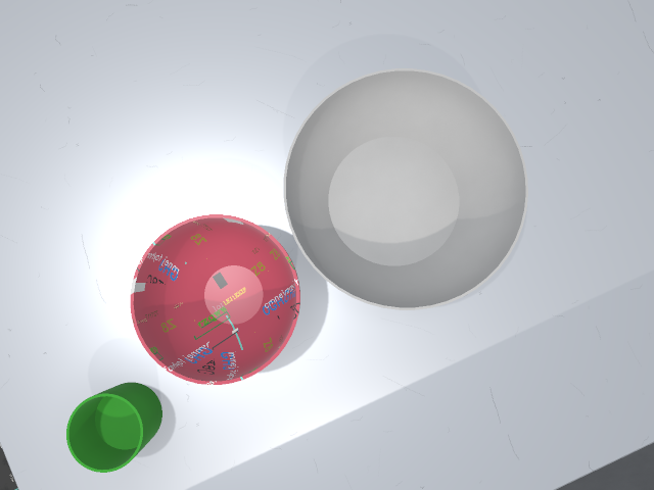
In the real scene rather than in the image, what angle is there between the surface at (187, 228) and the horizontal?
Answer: About 83 deg
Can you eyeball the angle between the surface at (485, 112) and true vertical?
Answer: About 12 deg
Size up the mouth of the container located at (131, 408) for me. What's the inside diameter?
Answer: About 5.0 centimeters
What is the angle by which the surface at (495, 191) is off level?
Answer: About 60 deg
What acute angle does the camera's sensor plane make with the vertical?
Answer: About 86 deg
